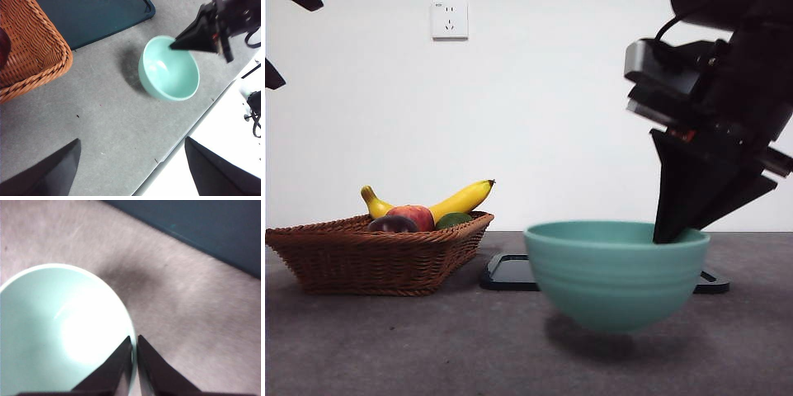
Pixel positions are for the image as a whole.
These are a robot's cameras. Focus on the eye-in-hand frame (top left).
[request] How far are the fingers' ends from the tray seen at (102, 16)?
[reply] about 339 millimetres
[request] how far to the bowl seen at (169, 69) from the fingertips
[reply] about 290 millimetres
